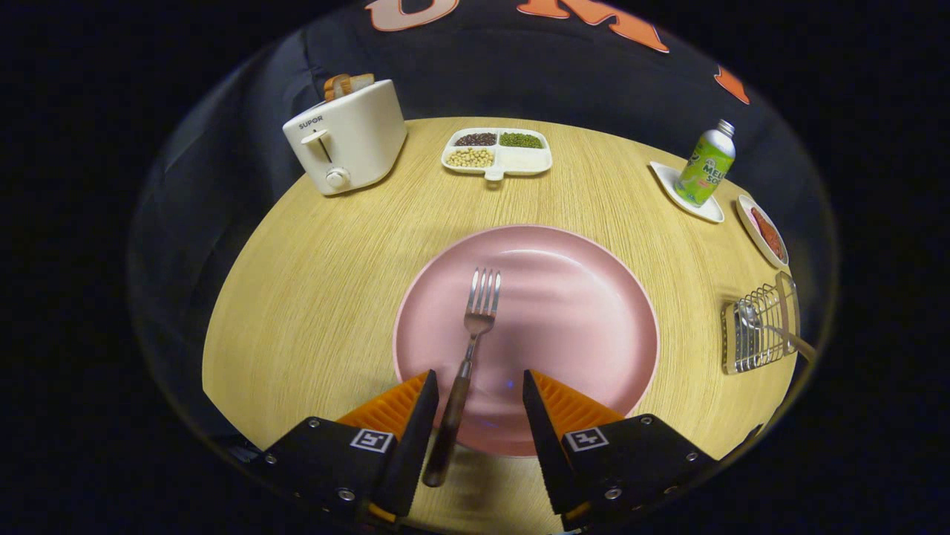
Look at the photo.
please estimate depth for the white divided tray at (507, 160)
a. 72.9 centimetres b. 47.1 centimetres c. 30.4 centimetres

c.

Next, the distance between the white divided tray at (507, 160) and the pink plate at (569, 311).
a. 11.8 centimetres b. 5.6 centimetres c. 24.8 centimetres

c.

